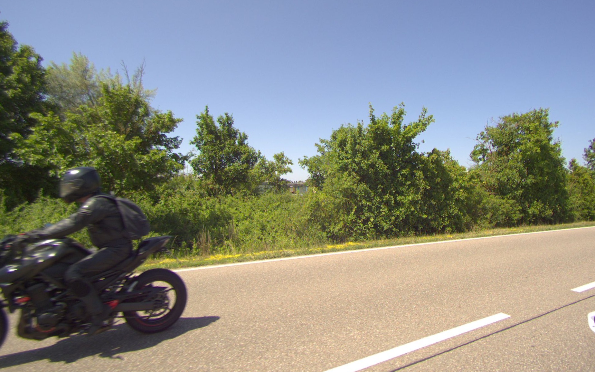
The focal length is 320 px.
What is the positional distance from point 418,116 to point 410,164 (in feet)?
6.23

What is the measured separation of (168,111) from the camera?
11.6 meters

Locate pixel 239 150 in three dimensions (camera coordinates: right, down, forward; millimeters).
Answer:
(-3045, -1776, 16630)

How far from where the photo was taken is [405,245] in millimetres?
8468

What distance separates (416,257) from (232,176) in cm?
1156

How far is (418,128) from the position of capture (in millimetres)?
12602

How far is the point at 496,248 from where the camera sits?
322 inches

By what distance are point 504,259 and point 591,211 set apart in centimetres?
2037

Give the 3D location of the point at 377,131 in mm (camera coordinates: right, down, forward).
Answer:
(3070, -2011, 12182)

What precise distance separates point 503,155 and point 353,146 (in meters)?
10.4

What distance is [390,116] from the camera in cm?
1296

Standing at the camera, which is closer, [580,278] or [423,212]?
[580,278]

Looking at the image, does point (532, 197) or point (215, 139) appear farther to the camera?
point (532, 197)

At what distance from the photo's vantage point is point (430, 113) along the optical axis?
490 inches

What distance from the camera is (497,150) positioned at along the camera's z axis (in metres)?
17.9

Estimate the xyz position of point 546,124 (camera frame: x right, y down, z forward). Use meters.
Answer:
(13.28, -3.15, 16.98)

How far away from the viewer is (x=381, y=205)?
462 inches

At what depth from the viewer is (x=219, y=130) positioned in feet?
56.0

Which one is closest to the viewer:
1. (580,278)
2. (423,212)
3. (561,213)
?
(580,278)

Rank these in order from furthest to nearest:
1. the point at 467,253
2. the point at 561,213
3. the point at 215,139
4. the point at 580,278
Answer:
the point at 561,213
the point at 215,139
the point at 467,253
the point at 580,278

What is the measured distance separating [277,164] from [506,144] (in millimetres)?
14195

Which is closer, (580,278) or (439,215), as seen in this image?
(580,278)

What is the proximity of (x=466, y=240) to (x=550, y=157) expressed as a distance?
13.5 metres
